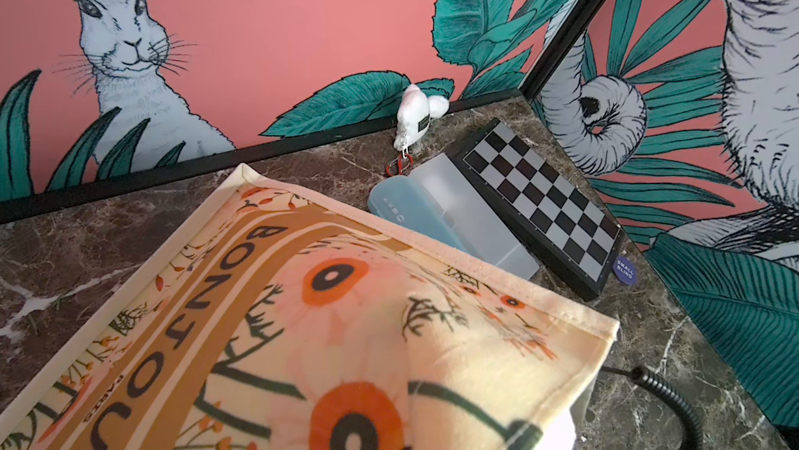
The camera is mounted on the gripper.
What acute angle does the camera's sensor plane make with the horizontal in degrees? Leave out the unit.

37

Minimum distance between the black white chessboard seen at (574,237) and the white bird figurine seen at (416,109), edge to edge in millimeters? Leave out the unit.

47

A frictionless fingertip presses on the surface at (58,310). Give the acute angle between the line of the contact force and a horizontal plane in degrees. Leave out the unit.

90

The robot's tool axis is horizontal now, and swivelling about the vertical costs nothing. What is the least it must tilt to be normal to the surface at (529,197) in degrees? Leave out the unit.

89

